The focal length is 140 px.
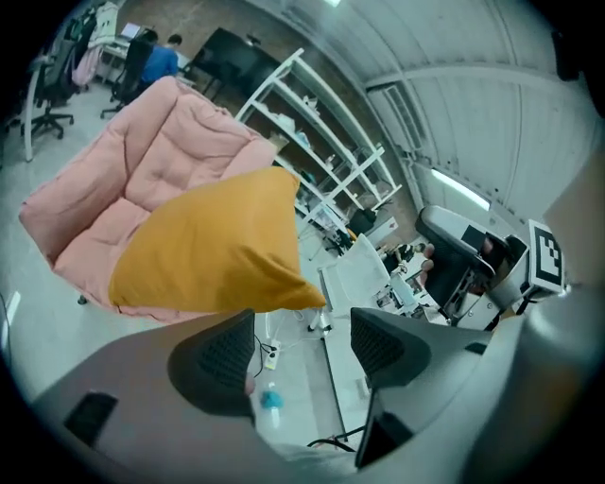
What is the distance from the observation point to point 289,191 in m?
0.321

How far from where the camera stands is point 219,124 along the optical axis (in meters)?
0.450

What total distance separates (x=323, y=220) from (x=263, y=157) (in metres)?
2.676

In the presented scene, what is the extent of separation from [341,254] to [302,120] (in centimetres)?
275.7

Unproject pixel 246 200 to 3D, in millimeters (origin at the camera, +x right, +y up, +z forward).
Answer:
(-92, 63, 212)

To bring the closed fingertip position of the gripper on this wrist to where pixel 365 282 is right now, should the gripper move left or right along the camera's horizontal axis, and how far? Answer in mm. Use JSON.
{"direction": "right", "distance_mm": 410}

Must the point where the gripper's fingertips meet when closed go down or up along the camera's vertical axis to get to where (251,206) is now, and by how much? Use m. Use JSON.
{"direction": "up", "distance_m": 0.106}

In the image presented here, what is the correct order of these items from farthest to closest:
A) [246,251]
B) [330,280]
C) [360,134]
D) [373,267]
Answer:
[360,134] → [330,280] → [373,267] → [246,251]

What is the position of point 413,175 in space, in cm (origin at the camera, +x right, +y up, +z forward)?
(260.9, 156.8, 276.0)

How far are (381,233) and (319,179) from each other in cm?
221.3

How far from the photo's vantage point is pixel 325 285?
3.731ft

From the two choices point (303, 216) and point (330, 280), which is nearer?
point (330, 280)

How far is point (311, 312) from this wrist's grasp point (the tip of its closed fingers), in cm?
139.5

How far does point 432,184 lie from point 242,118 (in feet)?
14.737

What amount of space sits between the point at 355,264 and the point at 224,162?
105.5 centimetres

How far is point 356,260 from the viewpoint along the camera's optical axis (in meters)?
1.061

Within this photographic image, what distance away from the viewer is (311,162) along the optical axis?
268.5cm

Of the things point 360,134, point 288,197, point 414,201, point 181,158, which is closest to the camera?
point 288,197

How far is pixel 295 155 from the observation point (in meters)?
2.541

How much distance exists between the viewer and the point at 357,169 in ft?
7.604

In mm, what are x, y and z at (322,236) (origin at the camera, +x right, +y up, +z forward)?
(399, 86, 3083)

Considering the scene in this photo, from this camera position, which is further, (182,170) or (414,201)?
(414,201)

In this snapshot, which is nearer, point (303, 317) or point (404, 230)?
point (303, 317)

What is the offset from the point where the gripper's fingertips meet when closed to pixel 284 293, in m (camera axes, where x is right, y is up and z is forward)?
(-0.032, -0.010, 0.055)

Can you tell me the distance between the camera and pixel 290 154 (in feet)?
8.255

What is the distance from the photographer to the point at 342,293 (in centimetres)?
103.7

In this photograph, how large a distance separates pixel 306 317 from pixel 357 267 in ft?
2.242
